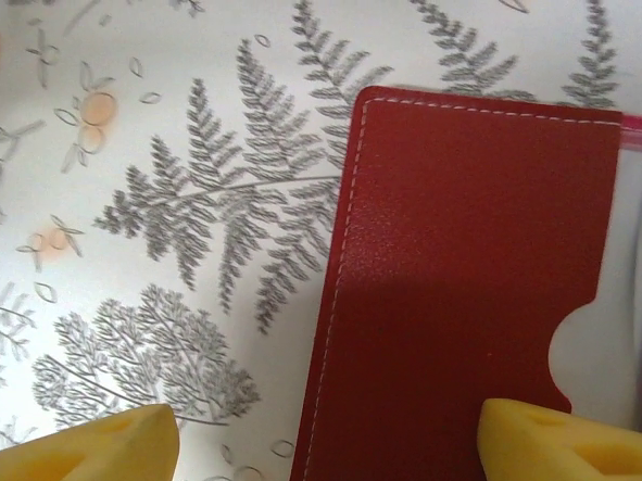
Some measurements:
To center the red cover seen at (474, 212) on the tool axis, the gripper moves 0.034 meters to the right and 0.040 meters up.
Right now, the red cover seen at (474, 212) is 0.058 meters from the gripper tips.
